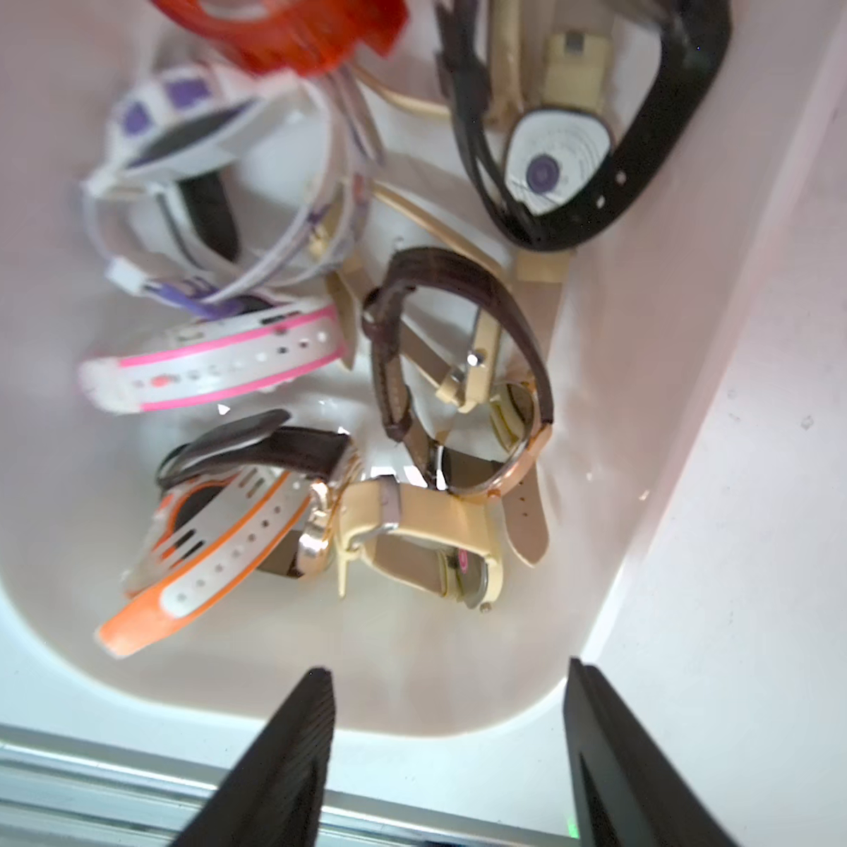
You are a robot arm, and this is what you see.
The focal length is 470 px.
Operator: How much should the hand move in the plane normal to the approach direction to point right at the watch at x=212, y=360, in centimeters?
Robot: left: 6.1cm; up: 4.8cm
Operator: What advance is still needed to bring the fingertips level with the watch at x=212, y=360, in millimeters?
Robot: 48mm
